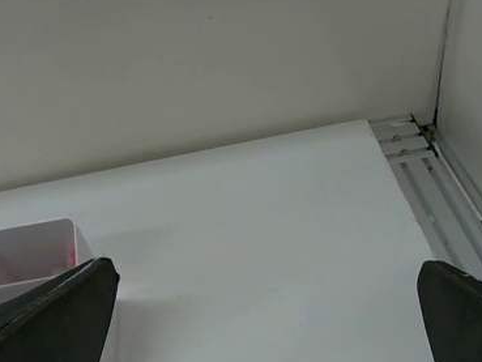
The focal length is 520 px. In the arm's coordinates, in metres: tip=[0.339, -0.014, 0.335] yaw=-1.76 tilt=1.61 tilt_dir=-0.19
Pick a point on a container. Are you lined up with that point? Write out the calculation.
Container: pixel (26, 252)
Going straight down, the gripper lands: below the picture
Offset right in the picture: about -0.251 m
Offset up in the picture: about 0.203 m
Picture right, in the arm's axes = (cos(yaw), sin(yaw)) = (cos(-1.76), sin(-1.76)) = (-0.188, -0.982)
Picture up, in the arm's axes = (-sin(yaw), cos(yaw)) = (0.982, -0.188)
Move = offset right * picture right + offset up * picture up = -0.251 * (-0.188, -0.982) + 0.203 * (0.982, -0.188) = (0.247, 0.208) m
Target = tip + move = (0.339, -0.014) + (0.247, 0.208) = (0.586, 0.194) m
Distance to move = sqrt(0.247^2 + 0.208^2) = 0.323 m
Lined up (within 0.02 m)? 0.323 >= 0.02, so no
